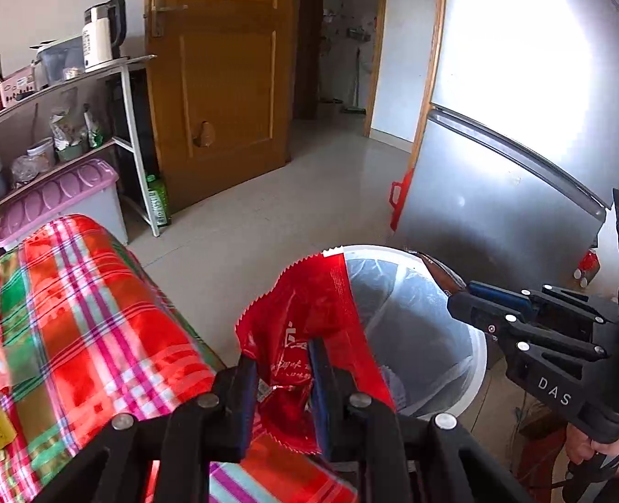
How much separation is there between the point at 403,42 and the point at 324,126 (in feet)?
3.668

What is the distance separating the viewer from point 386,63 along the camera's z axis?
192.4cm

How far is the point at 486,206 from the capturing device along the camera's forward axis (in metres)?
0.537

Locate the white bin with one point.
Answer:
(415,324)

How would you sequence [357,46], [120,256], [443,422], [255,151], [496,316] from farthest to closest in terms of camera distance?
[357,46], [255,151], [120,256], [496,316], [443,422]

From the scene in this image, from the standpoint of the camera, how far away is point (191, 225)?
1134 mm

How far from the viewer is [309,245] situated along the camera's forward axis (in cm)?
113.0

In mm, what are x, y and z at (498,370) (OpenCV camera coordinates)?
(651, 380, 743)

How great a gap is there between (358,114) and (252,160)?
2.316 metres

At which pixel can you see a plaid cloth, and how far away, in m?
(70, 305), 0.190 m

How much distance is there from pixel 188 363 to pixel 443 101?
65.3 cm

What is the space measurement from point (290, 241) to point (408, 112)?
5.681ft

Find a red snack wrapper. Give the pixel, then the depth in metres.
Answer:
[309, 305], 0.128 metres

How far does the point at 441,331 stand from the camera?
1.118ft

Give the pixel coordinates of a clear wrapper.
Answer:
(14, 361)

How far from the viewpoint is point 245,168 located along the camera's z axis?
55.47 inches

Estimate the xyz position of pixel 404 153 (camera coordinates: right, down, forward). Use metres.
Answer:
(0.823, -0.837, 2.236)

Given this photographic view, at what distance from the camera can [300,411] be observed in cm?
9.8

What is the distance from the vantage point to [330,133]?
2.366m

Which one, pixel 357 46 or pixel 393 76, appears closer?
pixel 393 76

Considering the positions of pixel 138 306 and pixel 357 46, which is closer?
pixel 138 306
